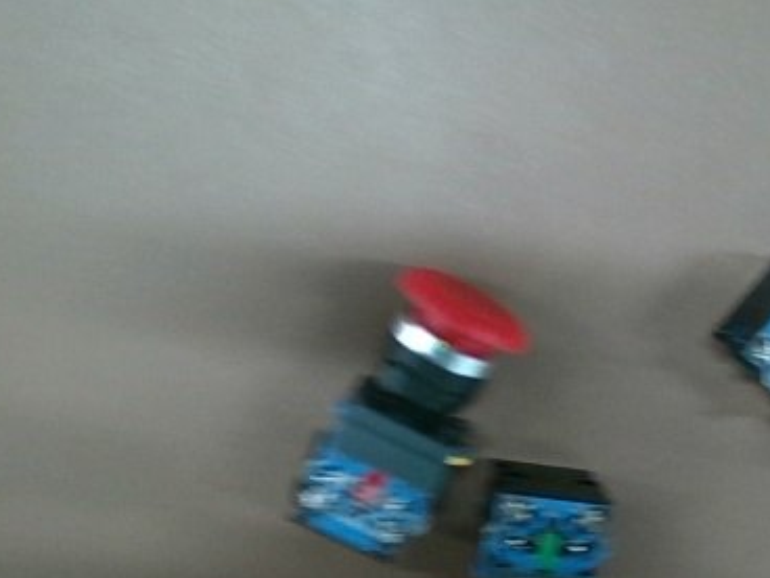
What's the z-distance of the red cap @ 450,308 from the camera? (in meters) 0.215 meters
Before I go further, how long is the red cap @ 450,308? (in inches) 1.5 inches
